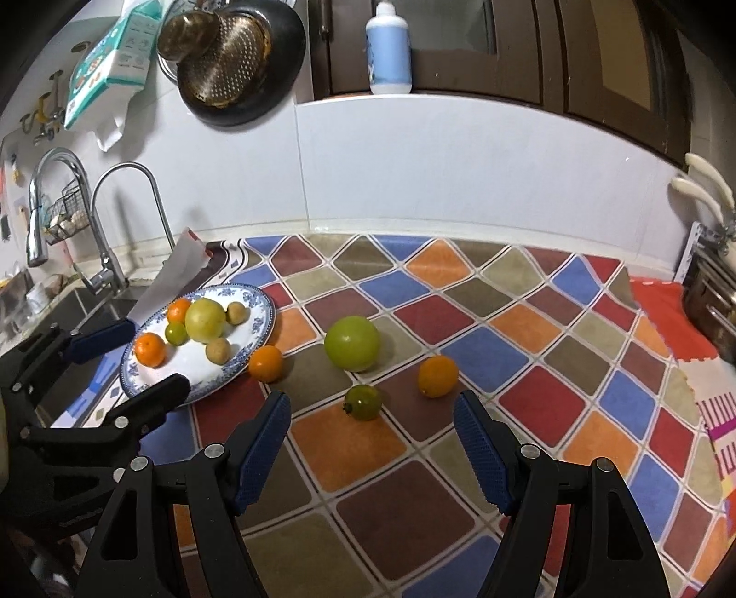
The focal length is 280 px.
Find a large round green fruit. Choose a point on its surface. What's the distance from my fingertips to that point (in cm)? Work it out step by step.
Where the fingertips would meet: pixel (374, 394), depth ~ 12.9 cm
Large round green fruit: pixel (353, 339), depth ~ 23.3 cm
Ahead = object depth - fingertip depth = 23.3 - 12.9 = 10.4 cm
Right of the fingertips ~ -1.6 cm
Down from the fingertips ~ -1.7 cm
Straight-line distance = sqrt(ahead**2 + right**2 + down**2) = sqrt(10.4**2 + (-1.6)**2 + (-1.7)**2) = 10.7 cm
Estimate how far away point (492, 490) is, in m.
0.068
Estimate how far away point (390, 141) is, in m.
0.334
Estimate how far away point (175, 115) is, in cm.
31.6
